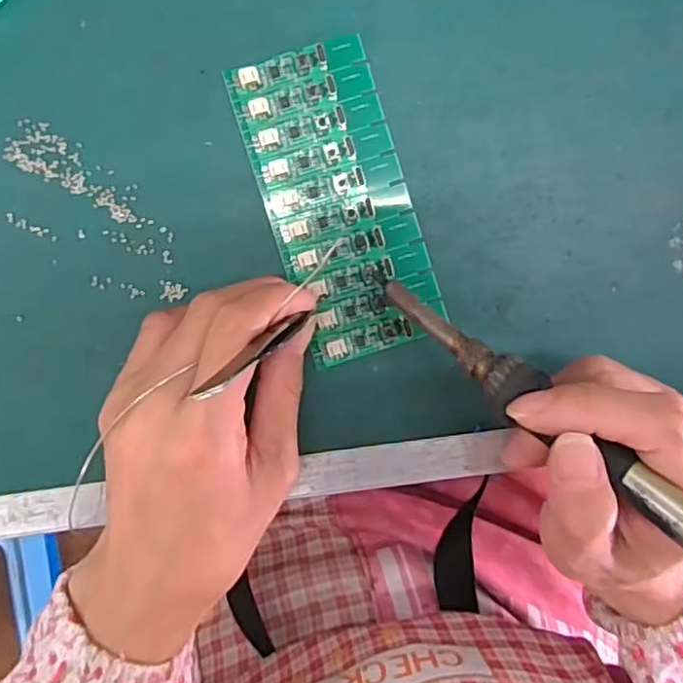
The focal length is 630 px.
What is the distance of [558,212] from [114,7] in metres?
0.221

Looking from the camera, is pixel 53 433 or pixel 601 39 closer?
pixel 601 39

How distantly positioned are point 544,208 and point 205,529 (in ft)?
0.635

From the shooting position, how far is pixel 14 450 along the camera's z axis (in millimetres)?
300

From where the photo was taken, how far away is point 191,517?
231 mm

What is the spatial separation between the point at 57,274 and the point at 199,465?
0.406 feet

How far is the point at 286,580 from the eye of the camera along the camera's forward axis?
1.368ft

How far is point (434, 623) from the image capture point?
1.139ft

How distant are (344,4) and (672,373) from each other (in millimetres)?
227

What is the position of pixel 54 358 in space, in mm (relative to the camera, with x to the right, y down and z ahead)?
(-127, 4, 291)

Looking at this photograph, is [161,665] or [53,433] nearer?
[161,665]

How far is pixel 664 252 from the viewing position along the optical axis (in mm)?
286

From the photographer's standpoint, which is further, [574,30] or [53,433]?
[53,433]

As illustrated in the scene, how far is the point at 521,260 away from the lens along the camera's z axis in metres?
0.287

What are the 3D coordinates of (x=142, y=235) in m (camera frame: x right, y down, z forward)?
(-0.088, -0.050, 0.281)

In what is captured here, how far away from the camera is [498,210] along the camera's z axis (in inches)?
11.13

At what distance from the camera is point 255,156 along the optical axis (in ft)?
0.899

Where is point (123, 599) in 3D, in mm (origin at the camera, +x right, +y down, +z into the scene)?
(-78, 90, 250)

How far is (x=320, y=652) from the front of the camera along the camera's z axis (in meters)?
0.350

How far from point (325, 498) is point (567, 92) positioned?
29.0cm

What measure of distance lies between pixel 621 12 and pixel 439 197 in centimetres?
11.8
